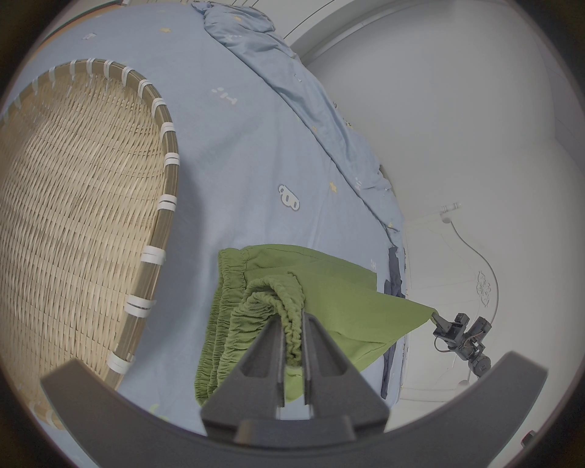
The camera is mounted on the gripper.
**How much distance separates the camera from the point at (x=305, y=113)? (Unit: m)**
Around 0.390m

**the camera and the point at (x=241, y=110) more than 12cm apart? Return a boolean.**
True

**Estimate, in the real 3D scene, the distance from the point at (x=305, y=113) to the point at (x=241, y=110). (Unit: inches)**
Around 9.5in

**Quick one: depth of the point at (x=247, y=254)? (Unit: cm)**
Around 18.3cm

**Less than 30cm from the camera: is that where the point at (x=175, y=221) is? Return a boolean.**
True

